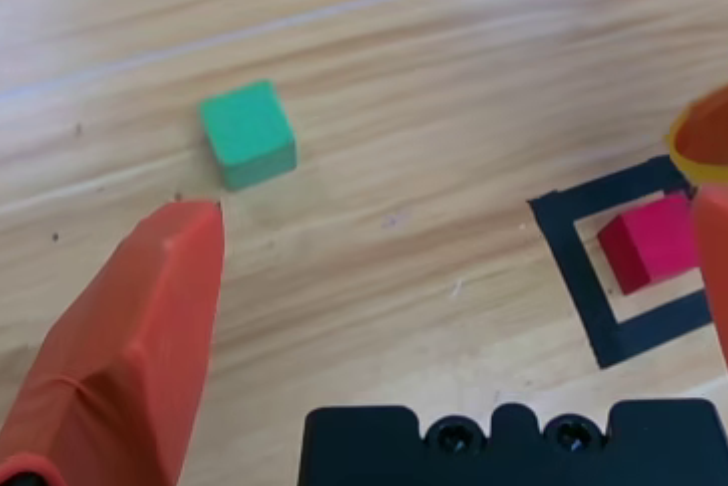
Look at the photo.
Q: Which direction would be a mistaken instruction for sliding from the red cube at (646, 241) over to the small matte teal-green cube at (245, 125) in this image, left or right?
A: Right
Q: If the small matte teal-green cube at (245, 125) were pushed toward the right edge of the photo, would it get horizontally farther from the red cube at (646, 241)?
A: No
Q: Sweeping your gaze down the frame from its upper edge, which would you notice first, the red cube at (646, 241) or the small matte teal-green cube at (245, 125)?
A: The small matte teal-green cube
